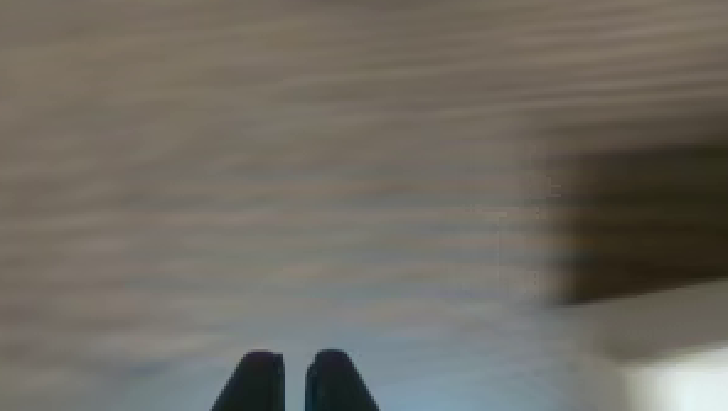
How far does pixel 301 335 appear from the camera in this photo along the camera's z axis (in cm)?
32.6

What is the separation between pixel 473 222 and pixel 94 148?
6.18 inches

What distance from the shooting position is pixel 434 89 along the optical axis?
0.33 meters

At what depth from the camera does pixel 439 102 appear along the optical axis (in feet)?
1.07

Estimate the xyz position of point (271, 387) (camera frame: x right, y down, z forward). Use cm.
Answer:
(-1.0, 1.9, 8.4)

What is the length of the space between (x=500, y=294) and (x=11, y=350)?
0.20m

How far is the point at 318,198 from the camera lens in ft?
1.06

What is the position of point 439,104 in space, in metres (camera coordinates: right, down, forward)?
(0.030, -0.041, 0.325)

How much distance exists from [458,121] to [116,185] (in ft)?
0.47

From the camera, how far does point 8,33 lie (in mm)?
320

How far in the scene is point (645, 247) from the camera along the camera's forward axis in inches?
12.93

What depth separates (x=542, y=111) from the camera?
0.33 metres

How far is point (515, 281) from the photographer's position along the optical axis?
1.074ft

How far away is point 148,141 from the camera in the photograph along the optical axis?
322mm

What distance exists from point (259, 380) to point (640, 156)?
0.27m

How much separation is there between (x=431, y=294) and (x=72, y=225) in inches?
5.83

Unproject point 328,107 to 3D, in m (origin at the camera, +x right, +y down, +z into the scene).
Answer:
(-0.015, -0.040, 0.324)

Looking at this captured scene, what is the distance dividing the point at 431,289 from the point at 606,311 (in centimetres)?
6.8
